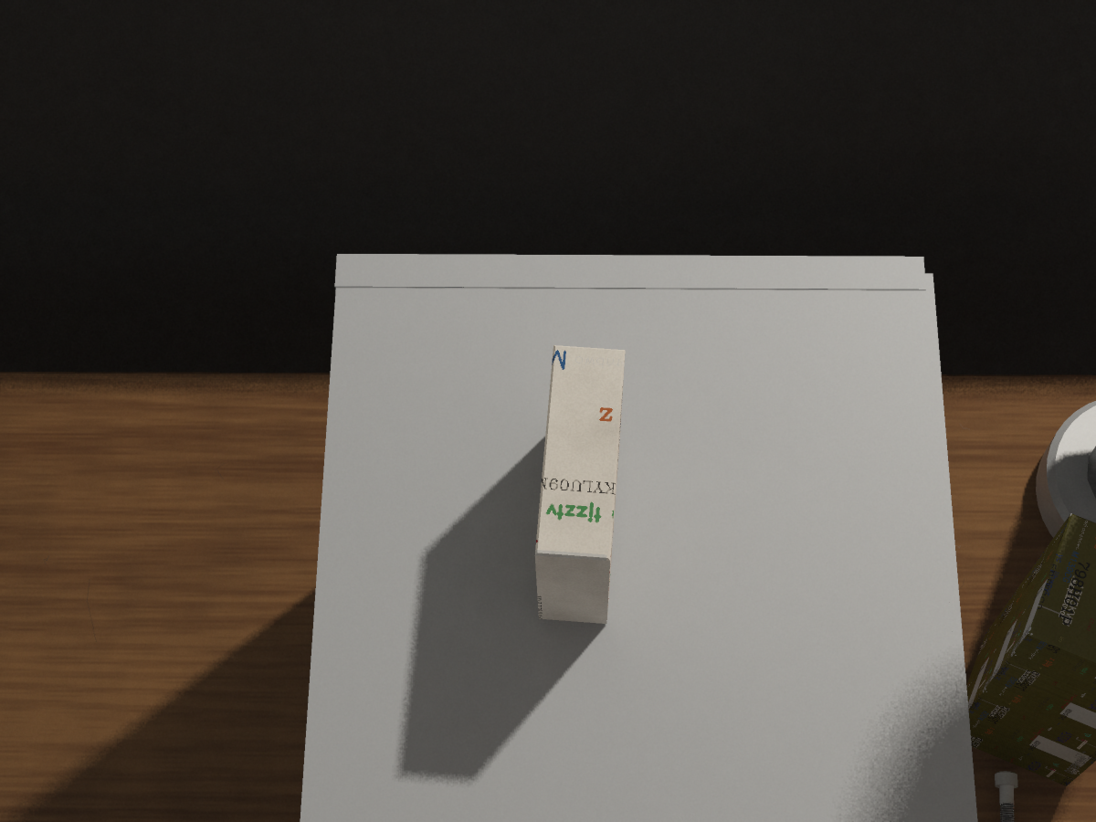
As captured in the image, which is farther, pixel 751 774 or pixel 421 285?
pixel 421 285

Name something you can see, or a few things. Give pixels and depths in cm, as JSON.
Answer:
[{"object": "box", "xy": [579, 484], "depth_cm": 65.7}]

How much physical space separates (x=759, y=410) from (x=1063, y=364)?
0.704 meters

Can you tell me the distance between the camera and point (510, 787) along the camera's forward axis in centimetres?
69.0

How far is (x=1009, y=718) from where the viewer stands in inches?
37.84

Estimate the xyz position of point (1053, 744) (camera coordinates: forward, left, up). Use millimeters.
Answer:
(968, -269, -178)

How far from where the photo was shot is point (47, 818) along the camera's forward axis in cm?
102.1

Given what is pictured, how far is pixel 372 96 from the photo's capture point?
106.0 centimetres

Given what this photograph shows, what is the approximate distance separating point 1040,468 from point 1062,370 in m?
0.335

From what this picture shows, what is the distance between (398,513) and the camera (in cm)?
73.6

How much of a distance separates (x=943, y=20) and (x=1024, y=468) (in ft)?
0.917

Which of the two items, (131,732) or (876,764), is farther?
(131,732)

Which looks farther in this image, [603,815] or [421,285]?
[421,285]

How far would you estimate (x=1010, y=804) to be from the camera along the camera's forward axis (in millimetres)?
1008

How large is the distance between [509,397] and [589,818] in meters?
0.177

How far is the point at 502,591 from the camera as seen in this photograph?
72.2 cm

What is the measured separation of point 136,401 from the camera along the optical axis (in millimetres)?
1124

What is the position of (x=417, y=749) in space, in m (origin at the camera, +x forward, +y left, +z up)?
(0.697, 0.050, -0.130)
